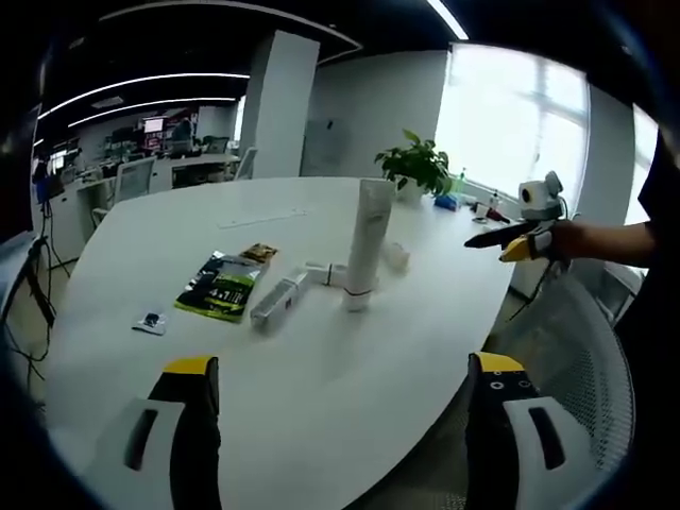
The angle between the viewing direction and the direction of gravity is 62°.
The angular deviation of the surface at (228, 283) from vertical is 88°.
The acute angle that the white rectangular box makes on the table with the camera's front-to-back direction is 18°.
